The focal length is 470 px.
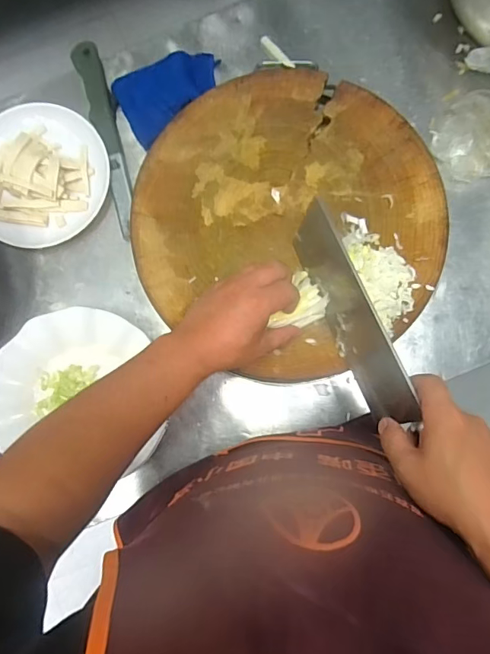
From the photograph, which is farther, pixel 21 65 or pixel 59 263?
pixel 21 65

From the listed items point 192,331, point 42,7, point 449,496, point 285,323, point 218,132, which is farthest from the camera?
point 42,7

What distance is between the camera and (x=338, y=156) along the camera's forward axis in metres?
0.561

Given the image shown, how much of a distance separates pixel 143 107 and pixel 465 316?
520 millimetres

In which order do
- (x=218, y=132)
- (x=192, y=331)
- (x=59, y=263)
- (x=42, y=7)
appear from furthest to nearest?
(x=42, y=7) → (x=59, y=263) → (x=218, y=132) → (x=192, y=331)

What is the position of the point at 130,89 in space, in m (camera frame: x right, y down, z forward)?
(-0.157, -0.326, 0.651)

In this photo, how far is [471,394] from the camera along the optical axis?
1.452m

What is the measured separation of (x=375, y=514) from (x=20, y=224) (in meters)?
0.565

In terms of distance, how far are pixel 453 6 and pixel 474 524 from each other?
676 mm

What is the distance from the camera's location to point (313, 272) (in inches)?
20.75

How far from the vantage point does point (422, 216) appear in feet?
1.787

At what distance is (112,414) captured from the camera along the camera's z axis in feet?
1.274

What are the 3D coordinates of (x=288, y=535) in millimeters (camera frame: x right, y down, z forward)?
(28, 132, 292)

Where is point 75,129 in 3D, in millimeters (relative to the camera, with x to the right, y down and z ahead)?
(-233, -271, 649)

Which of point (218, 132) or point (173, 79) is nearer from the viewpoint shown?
point (218, 132)

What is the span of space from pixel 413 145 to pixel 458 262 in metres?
0.165

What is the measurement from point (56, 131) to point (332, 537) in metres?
0.626

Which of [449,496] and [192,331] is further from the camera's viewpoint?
[192,331]

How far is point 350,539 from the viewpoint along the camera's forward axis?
30.1 centimetres

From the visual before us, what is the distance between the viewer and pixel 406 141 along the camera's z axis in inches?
22.06

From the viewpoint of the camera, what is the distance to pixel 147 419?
0.408 m

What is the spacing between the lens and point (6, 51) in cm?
160.6

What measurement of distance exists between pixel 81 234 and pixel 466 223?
20.39 inches
